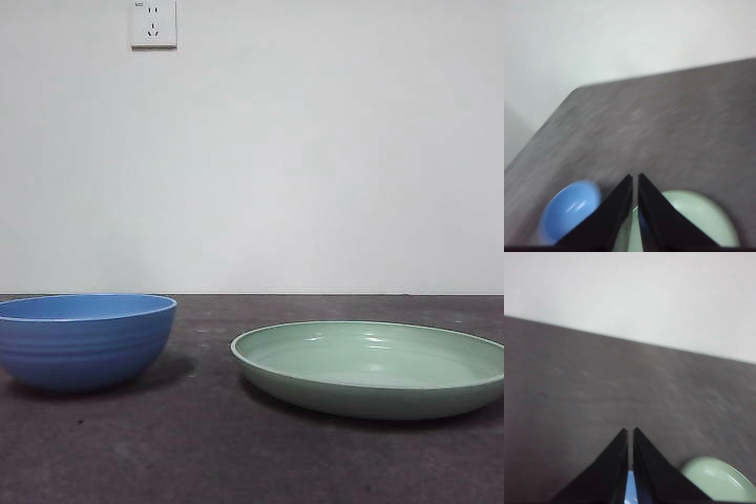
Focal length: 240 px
Prompt: Find the distance between the green plate at <719, 481> and the camera.
Response: Somewhere near 50.7 centimeters.

Prompt: What's the distance to the blue bowl at <630, 489> from the camera position?
Response: 41.2 centimeters or so.

Prompt: How far is the spot at <636, 474> from me, looking through this camera?
Response: Its depth is about 10.8 centimeters.

